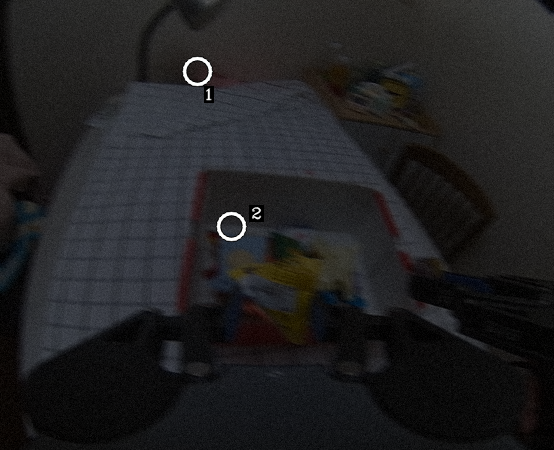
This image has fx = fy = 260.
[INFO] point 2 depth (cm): 43.7
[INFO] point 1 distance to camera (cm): 84.4
